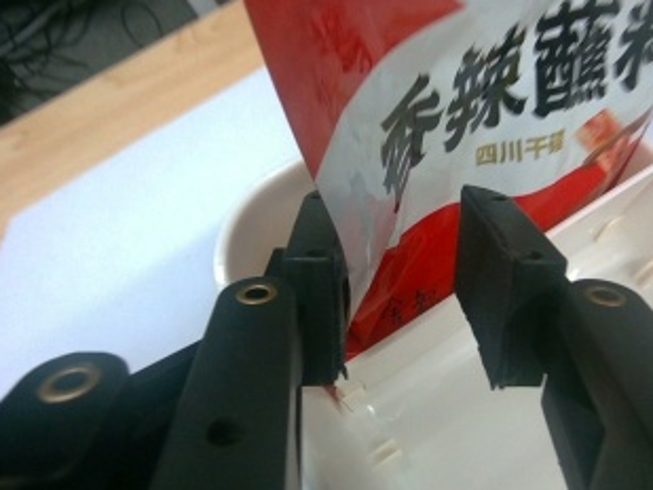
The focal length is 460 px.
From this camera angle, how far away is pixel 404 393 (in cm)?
17.3

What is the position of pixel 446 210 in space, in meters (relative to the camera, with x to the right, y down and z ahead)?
(0.031, -0.009, 0.115)

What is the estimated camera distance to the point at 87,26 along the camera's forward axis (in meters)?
1.44

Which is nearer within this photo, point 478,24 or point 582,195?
point 478,24

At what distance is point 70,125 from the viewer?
311mm

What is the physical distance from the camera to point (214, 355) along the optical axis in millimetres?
64

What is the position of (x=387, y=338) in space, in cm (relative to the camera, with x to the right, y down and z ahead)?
(1.7, 2.6, 12.7)

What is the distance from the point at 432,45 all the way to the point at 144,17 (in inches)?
62.00

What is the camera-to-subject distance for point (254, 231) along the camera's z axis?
120 mm

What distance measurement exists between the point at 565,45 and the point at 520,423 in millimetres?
128

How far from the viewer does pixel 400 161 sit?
0.08 meters

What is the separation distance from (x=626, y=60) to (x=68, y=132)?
312 millimetres

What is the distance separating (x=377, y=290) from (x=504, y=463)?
0.312 feet

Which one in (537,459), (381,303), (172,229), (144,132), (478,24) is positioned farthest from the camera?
(144,132)

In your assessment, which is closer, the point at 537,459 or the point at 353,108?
the point at 353,108

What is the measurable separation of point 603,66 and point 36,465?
139mm

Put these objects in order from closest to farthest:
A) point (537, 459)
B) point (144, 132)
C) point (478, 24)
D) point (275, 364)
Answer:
1. point (275, 364)
2. point (478, 24)
3. point (537, 459)
4. point (144, 132)

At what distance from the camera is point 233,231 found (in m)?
0.12

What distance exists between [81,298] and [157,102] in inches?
5.47

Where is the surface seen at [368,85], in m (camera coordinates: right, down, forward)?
(0.007, -0.027, 0.077)

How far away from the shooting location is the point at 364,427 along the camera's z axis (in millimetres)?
170

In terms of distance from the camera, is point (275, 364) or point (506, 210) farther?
point (506, 210)

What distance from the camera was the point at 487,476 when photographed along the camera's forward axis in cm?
15.7
